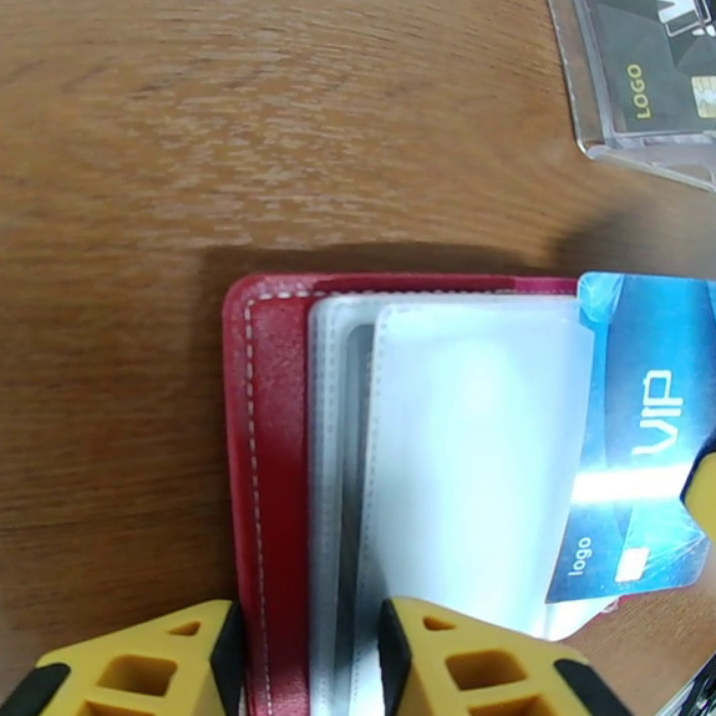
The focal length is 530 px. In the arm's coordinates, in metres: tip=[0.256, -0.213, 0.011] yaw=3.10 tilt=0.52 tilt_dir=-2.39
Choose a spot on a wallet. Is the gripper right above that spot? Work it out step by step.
Wallet: at (274, 458)
Spot straight below the gripper: (333, 609)
Gap right in the image ~ -0.011 m
Gap up in the image ~ 0.033 m
Image right, in the arm's axes = (cos(yaw), sin(yaw)) = (cos(3.10), sin(3.10)) = (-0.999, 0.042)
Image up, in the arm's axes = (-sin(yaw), cos(yaw)) = (-0.042, -0.999)
Move = gap right * image right + gap up * image up = -0.011 * (-0.999, 0.042) + 0.033 * (-0.042, -0.999) = (0.010, -0.033) m
Target = tip + move = (0.256, -0.213) + (0.010, -0.033) = (0.266, -0.246) m
Distance to move = sqrt(0.010**2 + (-0.033)**2) = 0.034 m
Lined up (within 0.02 m)? 0.034 >= 0.02, so no
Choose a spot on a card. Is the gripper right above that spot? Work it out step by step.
Card: at (658, 410)
Spot straight below the gripper: (333, 609)
Gap right in the image ~ 0.068 m
Gap up in the image ~ 0.035 m
Image right, in the arm's axes = (cos(yaw), sin(yaw)) = (cos(3.10), sin(3.10)) = (-0.999, 0.042)
Image up, in the arm's axes = (-sin(yaw), cos(yaw)) = (-0.042, -0.999)
Move = gap right * image right + gap up * image up = 0.068 * (-0.999, 0.042) + 0.035 * (-0.042, -0.999) = (-0.069, -0.032) m
Target = tip + move = (0.256, -0.213) + (-0.069, -0.032) = (0.187, -0.245) m
Distance to move = sqrt((-0.069)**2 + (-0.032)**2) = 0.076 m
Lined up (within 0.02 m)? 0.076 >= 0.02, so no
